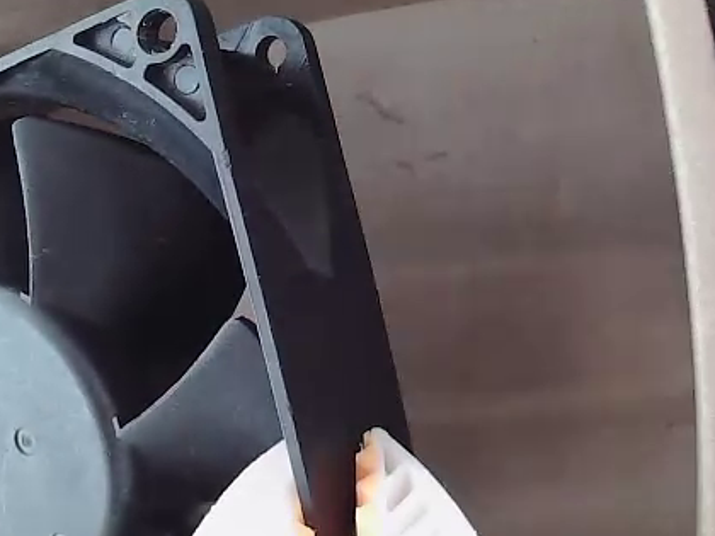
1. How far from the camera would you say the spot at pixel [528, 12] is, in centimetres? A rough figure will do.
17 centimetres
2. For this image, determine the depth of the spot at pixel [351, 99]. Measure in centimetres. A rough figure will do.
19 centimetres
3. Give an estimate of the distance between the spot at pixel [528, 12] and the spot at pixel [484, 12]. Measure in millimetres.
9 millimetres
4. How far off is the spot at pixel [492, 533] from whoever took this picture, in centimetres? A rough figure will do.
18 centimetres
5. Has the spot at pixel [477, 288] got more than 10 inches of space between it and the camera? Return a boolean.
false
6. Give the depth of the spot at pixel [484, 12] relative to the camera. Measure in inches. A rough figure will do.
7 inches
